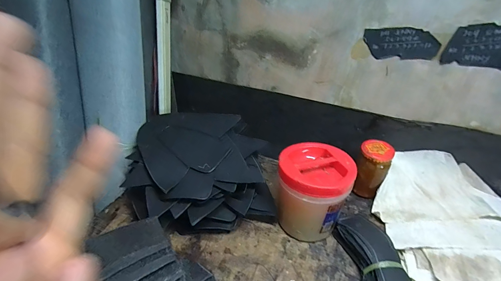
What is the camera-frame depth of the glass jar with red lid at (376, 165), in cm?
53.1
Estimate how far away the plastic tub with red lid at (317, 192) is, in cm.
46.2
